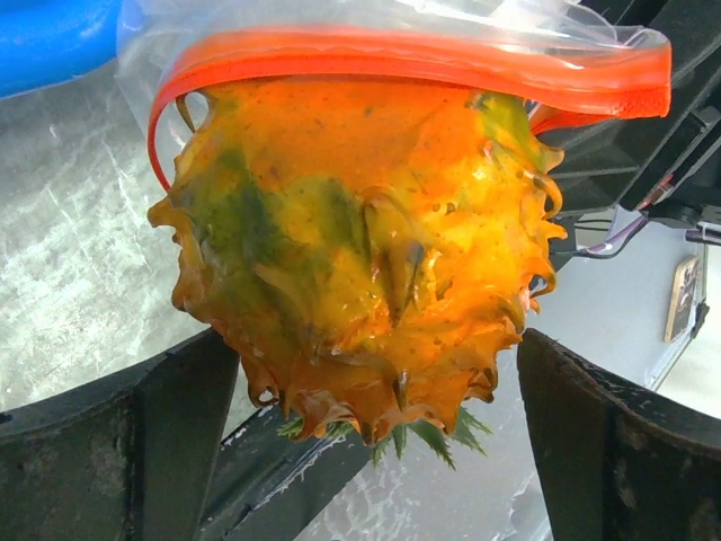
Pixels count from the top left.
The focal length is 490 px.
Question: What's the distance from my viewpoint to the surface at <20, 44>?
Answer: 12.6 centimeters

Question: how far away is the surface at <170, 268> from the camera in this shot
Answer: 28.7 centimeters

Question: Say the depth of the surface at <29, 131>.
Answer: 23.4 centimeters

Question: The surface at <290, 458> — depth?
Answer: 37.0 centimeters

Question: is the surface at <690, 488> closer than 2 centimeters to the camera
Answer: No

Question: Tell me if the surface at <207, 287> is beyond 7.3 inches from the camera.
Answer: No

